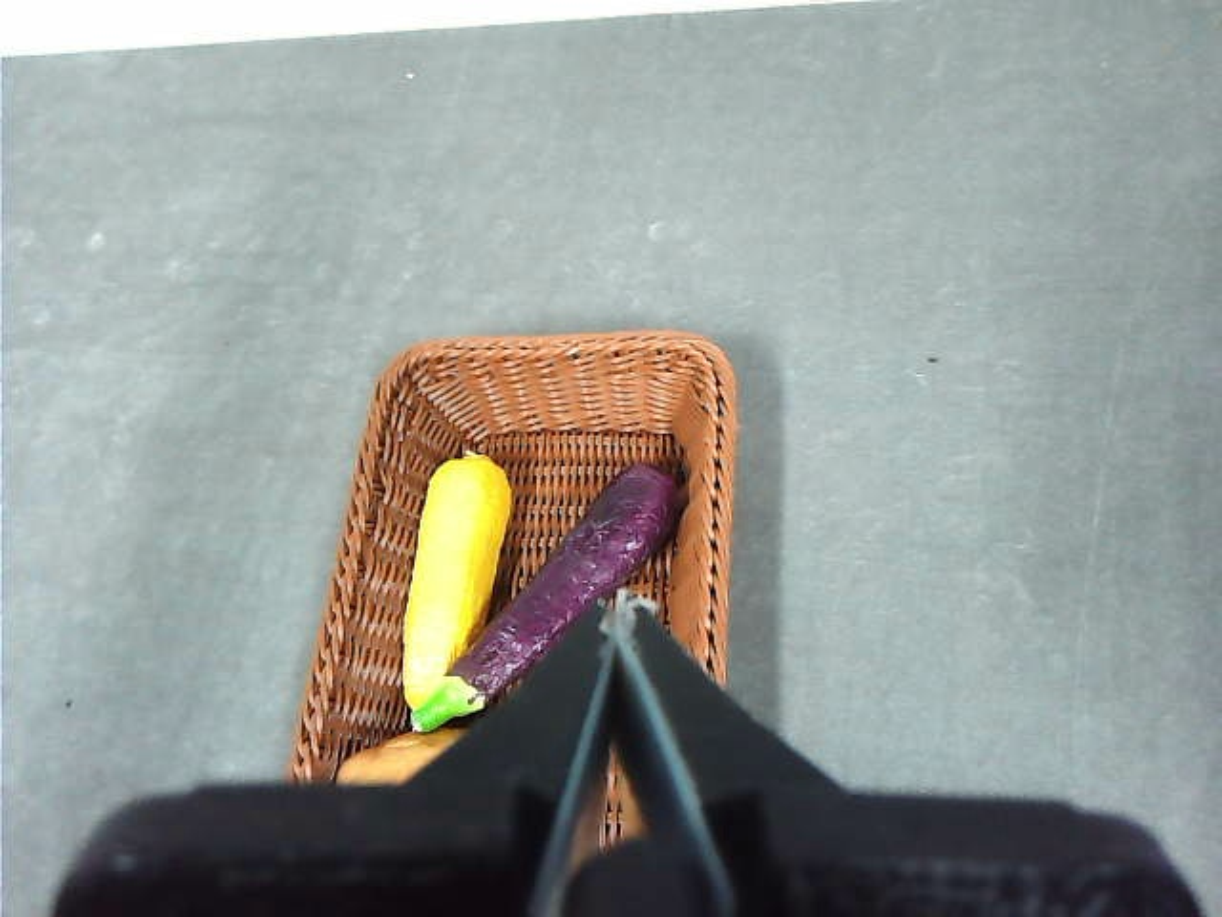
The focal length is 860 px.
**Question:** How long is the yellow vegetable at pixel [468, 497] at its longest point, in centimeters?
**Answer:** I'd put the yellow vegetable at pixel [468, 497] at 12.2 cm.

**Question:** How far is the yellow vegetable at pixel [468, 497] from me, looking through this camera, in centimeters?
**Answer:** Depth: 43.7 cm.

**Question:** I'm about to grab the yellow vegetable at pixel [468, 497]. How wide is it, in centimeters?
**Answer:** 3.9 cm, roughly.

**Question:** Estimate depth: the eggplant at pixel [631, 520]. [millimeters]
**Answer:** Looks like 424 mm.

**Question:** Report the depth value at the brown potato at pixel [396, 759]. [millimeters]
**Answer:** That's 377 mm.

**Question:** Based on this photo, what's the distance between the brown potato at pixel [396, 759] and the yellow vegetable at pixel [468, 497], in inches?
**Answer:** It's about 5.0 in.

